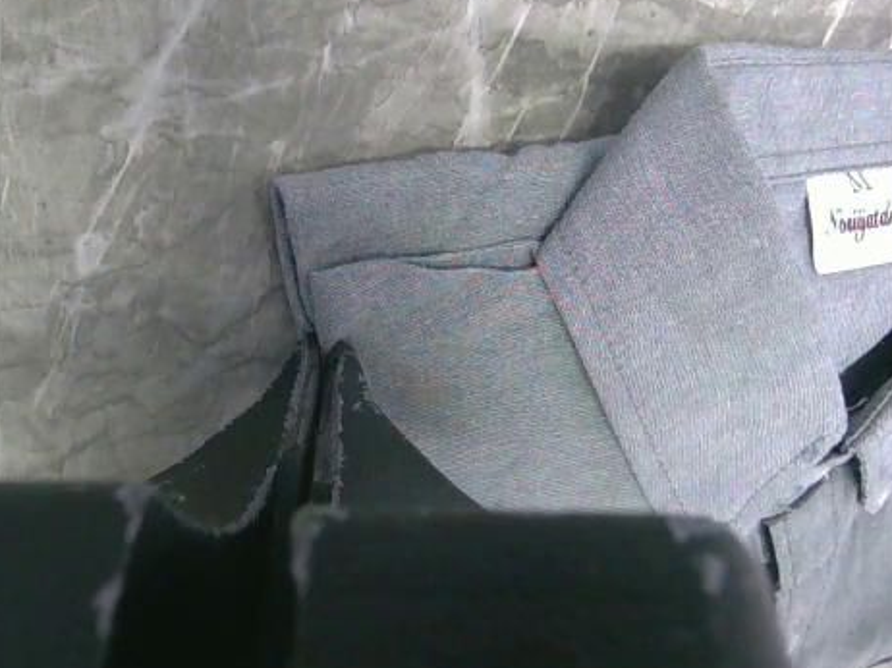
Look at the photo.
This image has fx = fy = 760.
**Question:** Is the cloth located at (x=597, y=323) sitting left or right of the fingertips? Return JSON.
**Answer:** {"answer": "right"}

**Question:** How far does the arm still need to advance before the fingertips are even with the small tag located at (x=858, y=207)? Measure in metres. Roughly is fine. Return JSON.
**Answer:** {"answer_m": 0.05}

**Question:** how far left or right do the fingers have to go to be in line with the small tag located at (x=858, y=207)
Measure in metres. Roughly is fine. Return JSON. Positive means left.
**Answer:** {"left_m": -0.13}

